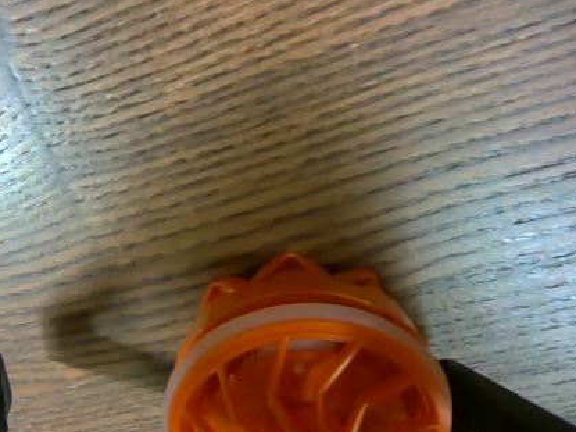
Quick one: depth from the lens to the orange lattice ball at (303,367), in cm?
Roughly 8.0 centimetres from the viewpoint.
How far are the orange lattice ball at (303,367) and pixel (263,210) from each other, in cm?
3.0 centimetres
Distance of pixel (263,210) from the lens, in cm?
8.9 centimetres or so.
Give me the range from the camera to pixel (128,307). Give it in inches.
It's about 3.8 inches away.
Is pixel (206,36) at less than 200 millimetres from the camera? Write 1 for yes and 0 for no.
1
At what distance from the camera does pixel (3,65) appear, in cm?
Estimated at 7.5 centimetres.
